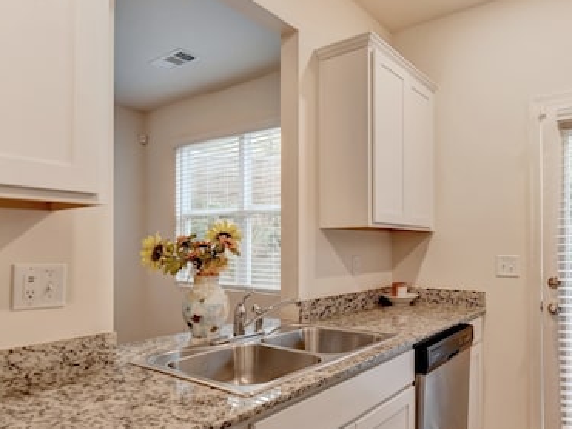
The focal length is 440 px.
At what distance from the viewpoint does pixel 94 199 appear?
1195 millimetres

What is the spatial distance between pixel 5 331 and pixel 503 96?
259 centimetres

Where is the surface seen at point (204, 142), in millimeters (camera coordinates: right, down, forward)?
(-716, -635, 4153)

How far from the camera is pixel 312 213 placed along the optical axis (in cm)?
230

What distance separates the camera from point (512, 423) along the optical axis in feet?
7.69

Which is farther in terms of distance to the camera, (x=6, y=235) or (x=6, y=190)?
(x=6, y=235)

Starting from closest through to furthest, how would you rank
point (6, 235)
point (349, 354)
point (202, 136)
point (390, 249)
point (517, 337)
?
point (6, 235), point (349, 354), point (517, 337), point (390, 249), point (202, 136)

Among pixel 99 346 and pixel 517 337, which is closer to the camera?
pixel 99 346

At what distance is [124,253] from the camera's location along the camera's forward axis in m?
4.50

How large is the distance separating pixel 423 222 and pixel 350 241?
459 millimetres

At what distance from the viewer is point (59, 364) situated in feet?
4.26

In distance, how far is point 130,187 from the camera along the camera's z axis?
458cm

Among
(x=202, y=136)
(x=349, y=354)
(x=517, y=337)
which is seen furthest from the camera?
(x=202, y=136)

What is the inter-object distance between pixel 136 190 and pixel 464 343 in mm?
3531

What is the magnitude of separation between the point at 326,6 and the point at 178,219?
8.36 feet

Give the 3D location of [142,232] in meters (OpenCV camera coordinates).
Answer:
(-1.43, 0.20, 4.69)

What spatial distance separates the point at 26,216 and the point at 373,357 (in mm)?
1143

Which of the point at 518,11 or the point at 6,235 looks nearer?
the point at 6,235

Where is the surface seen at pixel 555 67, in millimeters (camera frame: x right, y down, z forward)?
(1498, -811, 2363)

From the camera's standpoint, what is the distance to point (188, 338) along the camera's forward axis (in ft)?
6.05

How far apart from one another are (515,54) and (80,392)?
267 centimetres

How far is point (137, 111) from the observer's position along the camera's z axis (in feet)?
15.4

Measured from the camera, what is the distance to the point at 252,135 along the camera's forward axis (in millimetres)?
3815
